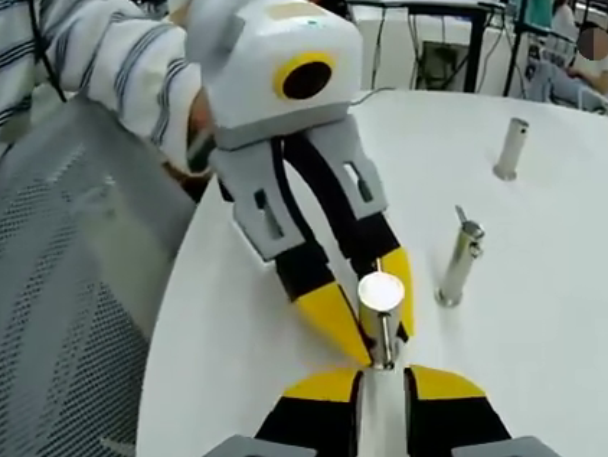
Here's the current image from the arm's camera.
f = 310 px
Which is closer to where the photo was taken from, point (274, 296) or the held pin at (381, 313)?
held pin at (381, 313)
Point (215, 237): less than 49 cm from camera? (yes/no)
Yes
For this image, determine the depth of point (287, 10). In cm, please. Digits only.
10.6
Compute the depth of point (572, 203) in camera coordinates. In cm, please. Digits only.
22.1
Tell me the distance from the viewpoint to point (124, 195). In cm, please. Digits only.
23.3
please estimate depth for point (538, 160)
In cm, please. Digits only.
28.1
